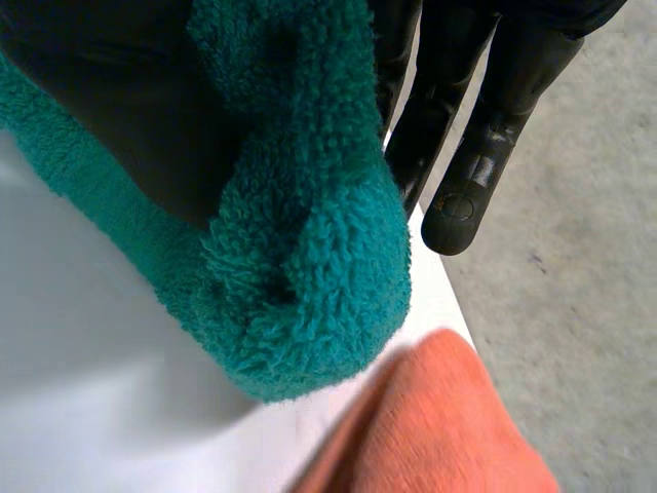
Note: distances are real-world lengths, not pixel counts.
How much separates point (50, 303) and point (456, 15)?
5.30 inches

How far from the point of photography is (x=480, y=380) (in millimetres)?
244

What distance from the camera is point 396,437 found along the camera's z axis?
15.6 centimetres

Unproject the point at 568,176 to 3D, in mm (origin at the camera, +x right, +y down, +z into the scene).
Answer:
(285, -79, 470)

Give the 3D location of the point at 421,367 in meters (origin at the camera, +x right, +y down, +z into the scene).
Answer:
(0.051, 0.066, 0.214)

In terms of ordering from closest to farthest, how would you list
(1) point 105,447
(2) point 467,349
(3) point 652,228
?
(1) point 105,447 < (2) point 467,349 < (3) point 652,228

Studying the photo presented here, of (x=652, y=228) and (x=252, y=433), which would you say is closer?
(x=252, y=433)

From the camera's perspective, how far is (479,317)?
523 millimetres

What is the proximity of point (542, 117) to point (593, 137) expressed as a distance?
6.0 cm

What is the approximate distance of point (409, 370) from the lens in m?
0.21

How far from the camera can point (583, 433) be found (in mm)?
472

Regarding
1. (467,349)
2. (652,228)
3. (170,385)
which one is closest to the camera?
(170,385)

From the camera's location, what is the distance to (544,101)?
0.48 m

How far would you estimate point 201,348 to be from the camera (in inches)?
5.70

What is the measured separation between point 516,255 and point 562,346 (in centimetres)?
12.0

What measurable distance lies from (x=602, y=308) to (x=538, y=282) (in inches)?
2.78

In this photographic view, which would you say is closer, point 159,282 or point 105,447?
point 105,447

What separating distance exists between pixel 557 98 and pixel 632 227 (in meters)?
0.17

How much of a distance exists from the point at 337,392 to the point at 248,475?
0.07 metres

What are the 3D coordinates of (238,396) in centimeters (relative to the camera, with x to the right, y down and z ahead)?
(-3.2, 5.7, 15.1)

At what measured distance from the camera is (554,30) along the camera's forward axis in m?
0.09

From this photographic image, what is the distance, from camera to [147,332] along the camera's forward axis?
0.422 feet

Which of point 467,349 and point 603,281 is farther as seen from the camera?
point 603,281
